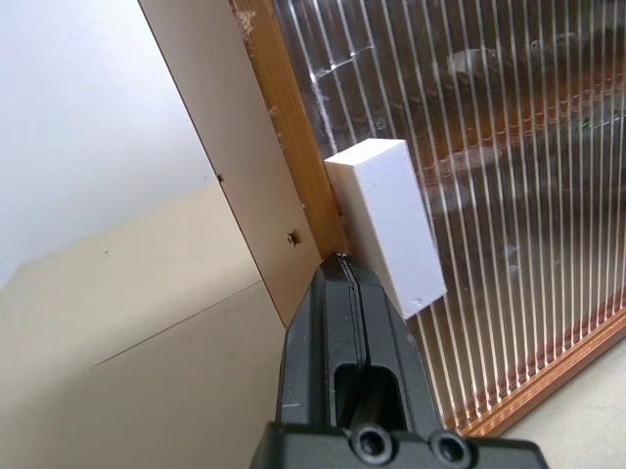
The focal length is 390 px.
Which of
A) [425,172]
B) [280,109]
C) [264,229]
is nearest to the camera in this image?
[280,109]

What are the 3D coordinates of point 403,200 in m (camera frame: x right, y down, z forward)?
(0.024, -0.009, 0.101)

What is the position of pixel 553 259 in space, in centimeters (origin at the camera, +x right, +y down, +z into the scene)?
(10.4, 1.0, 16.5)

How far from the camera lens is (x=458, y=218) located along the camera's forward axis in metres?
0.134

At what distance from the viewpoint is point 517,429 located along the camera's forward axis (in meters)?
0.184

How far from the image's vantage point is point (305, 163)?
0.100 meters

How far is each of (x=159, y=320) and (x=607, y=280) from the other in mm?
362

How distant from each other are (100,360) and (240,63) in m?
0.354

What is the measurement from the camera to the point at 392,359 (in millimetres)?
69

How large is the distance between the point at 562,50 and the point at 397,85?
72mm

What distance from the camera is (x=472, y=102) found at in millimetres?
124

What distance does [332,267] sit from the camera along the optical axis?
9.7 cm

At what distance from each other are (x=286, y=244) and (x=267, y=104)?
0.058 metres

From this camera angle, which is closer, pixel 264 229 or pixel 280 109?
pixel 280 109

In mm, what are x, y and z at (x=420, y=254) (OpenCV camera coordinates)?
(29, 5, 105)

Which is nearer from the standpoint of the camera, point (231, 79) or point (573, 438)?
point (231, 79)

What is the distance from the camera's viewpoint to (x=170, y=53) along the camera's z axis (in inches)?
6.86

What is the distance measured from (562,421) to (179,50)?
0.241m

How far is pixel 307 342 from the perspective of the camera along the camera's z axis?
0.072 m

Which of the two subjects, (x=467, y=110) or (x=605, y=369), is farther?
(x=605, y=369)

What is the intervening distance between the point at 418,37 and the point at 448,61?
0.044 feet

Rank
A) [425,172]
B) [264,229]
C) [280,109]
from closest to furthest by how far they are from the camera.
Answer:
[280,109] < [425,172] < [264,229]

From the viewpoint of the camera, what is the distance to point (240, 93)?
10.9 centimetres
